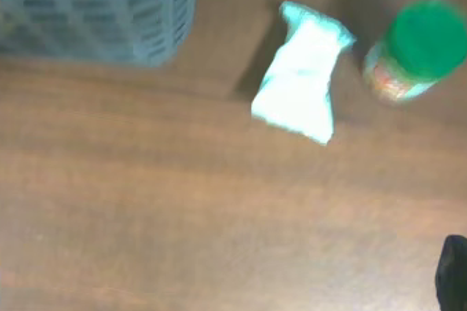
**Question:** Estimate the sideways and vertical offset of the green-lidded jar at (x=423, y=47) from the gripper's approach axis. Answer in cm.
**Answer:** You'd move 16.7 cm right and 4.5 cm down.

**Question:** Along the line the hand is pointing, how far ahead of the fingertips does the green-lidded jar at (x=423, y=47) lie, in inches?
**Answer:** Around 10.9 in forward.

